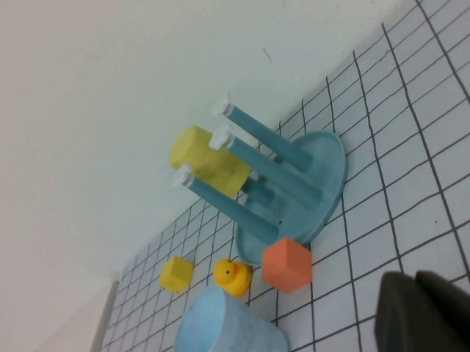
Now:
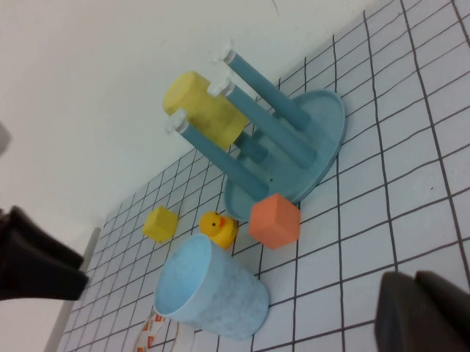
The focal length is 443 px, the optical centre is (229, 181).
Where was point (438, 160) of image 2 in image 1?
[439, 193]
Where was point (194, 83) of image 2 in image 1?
[197, 136]
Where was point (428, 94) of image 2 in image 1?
[423, 128]
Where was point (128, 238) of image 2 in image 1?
[146, 290]
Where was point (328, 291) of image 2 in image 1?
[346, 333]
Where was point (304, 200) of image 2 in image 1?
[314, 241]
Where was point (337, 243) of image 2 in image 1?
[350, 283]
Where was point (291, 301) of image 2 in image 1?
[311, 346]
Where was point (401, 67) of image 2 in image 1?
[394, 103]
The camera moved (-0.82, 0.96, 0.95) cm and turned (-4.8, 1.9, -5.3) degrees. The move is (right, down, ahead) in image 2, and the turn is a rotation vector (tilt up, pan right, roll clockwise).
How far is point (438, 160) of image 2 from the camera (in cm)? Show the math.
Match in image 1: (439, 193)
Lens distortion: small
Without the rotation = (439, 193) rotated by (4.8, -1.9, 5.3) degrees = (421, 174)
Shift in x = 421 - 438 = -17 px
Pixels from centre = 421 - 229 = 192 px
Depth = (focal length * move right - pixels from centre * move ahead) / shift = (443 * (-0.82) - 192 * 0.95) / (-17) = (-363.26 - 182.4) / (-17) = -545.66 / (-17) = 32.1 cm
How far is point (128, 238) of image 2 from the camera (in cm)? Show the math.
Match in image 1: (146, 290)
Lens distortion: small
Without the rotation = (146, 290) rotated by (4.8, -1.9, 5.3) degrees = (124, 243)
Shift in y = 243 - 238 = 5 px, too small to triangulate
Estimated depth ≈ 69.5 cm
